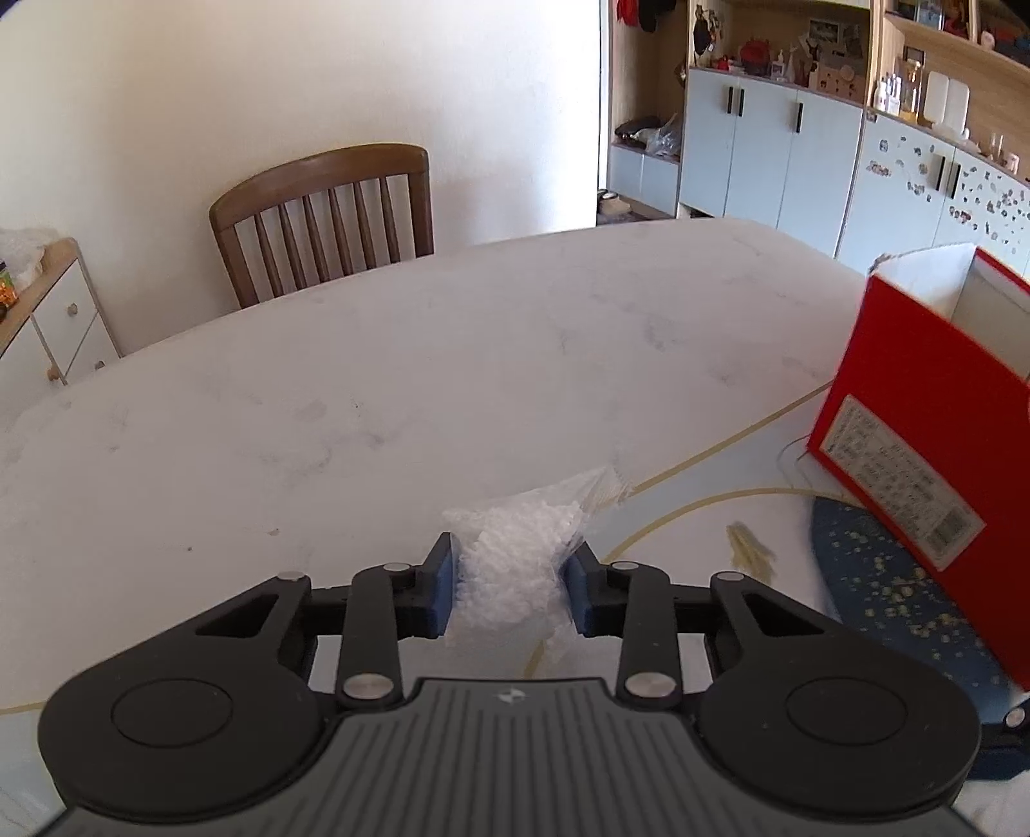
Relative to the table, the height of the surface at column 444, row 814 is 120 millimetres.
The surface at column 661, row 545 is 0 millimetres above the table.
